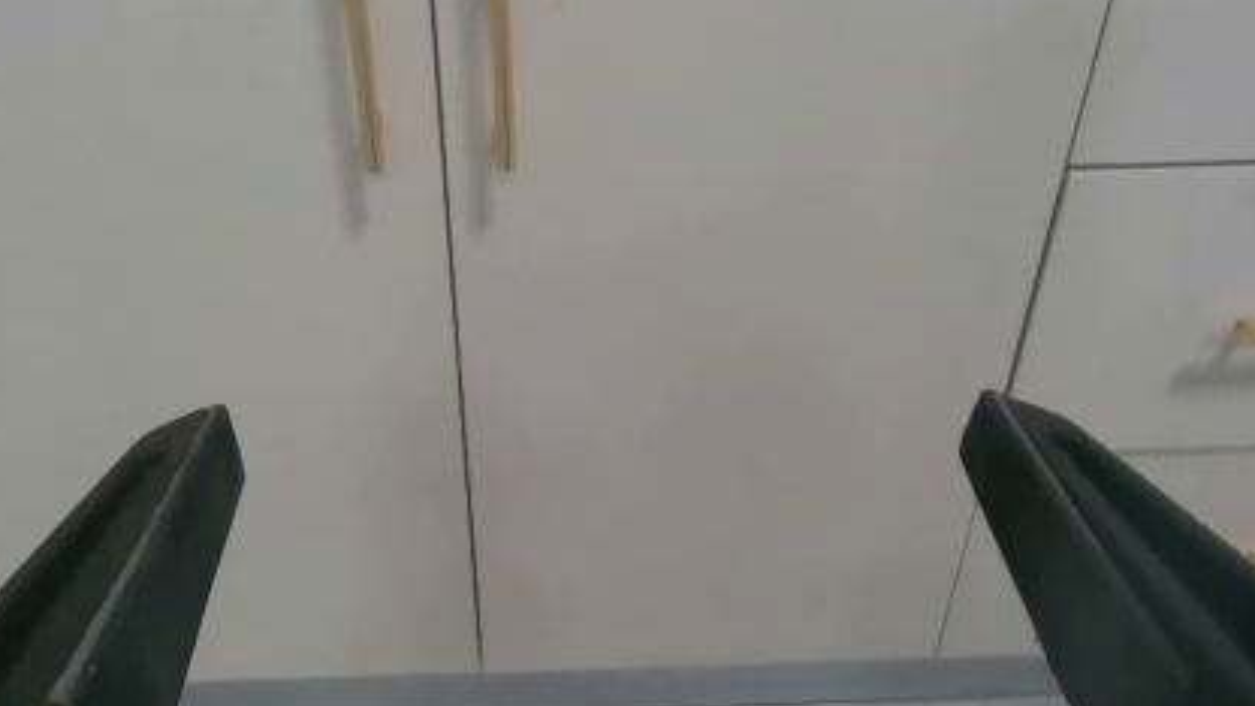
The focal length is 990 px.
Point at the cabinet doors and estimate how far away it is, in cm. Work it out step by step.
Position in the image: (719, 282)
Opposite edges: (460, 295), (1024, 295)
Span in pixels = 1024 - 460 = 564 px
True span ≈ 37.9 cm
Depth = focal length × true span / span in pixels = 990 × 37.9 / 564 = 66.5 cm
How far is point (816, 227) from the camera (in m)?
0.627
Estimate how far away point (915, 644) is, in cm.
85.9
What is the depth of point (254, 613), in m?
0.806
